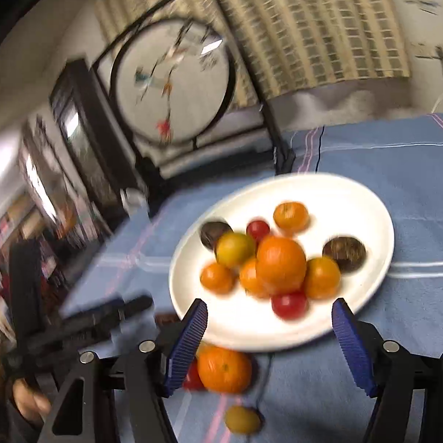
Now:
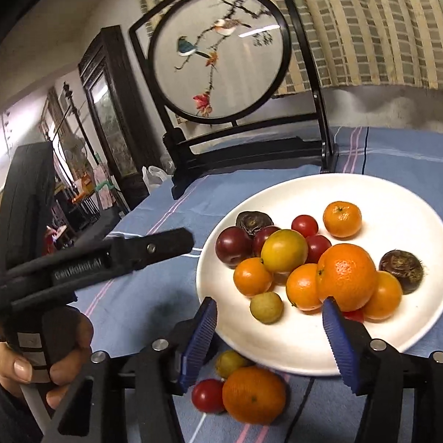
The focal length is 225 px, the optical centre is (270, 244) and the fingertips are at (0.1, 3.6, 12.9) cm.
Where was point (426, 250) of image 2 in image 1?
[368, 232]
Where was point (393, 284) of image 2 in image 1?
[329, 266]
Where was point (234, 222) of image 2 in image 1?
[198, 234]
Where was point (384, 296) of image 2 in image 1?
[320, 277]
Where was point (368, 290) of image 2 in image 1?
[298, 272]
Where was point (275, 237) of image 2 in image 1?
[224, 239]
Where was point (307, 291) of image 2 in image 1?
[253, 280]
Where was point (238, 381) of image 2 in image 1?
[211, 356]
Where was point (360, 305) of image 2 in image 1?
[295, 286]
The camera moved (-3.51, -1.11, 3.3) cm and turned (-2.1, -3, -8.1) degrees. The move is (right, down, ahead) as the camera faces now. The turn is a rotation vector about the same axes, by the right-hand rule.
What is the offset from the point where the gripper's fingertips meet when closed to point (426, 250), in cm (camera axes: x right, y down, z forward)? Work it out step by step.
In image 1: (368, 232)
Lens distortion: too large to triangulate
Depth ≈ 18.2 cm
Right of the camera ≈ 15.2 cm
Down from the camera ≈ 0.6 cm
Offset = (right, down, depth) − fingertips = (15.2, 0.6, 18.2) − (0.1, 3.6, 12.9) = (15.1, -3.0, 5.3) cm
Is that point where the fingertips would close? no
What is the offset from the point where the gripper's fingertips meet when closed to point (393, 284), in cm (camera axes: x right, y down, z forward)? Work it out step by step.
In image 1: (329, 266)
Lens distortion: too large to triangulate
Depth ≈ 14.3 cm
Right of the camera ≈ 8.8 cm
Down from the camera ≈ 2.9 cm
Offset = (right, down, depth) − fingertips = (8.8, 2.9, 14.3) − (0.1, 3.6, 12.9) = (8.7, -0.7, 1.4) cm
Is that point where the fingertips would close? no
